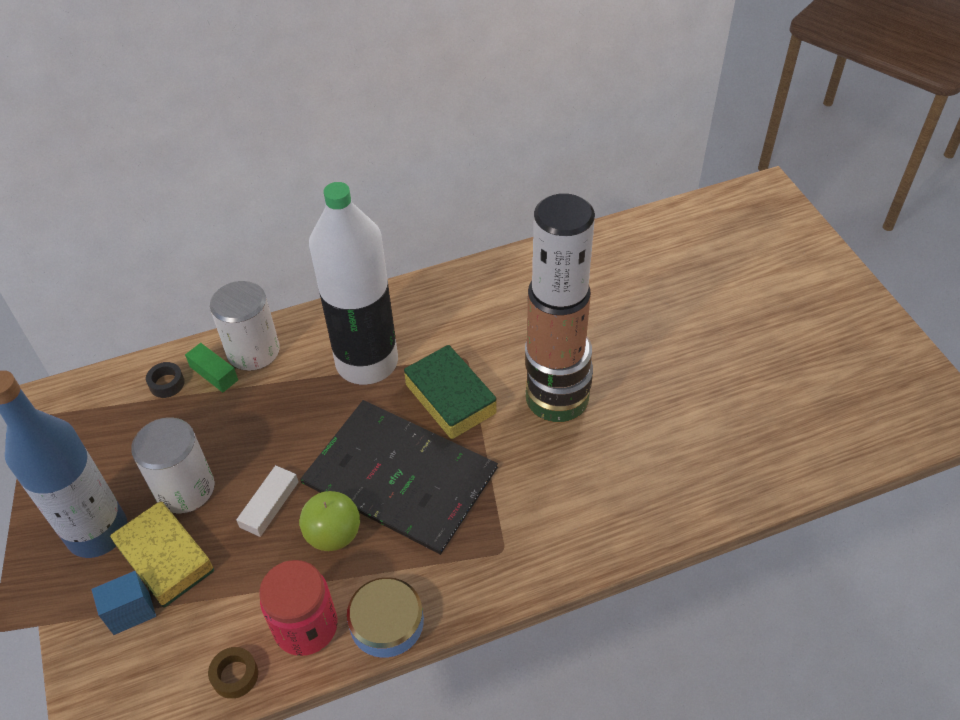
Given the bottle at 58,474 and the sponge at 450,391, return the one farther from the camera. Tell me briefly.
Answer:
My answer is the sponge.
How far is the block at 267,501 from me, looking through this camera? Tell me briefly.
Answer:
Estimated at 1.22 m.
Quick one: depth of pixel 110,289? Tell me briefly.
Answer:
Maybe 1.59 m.
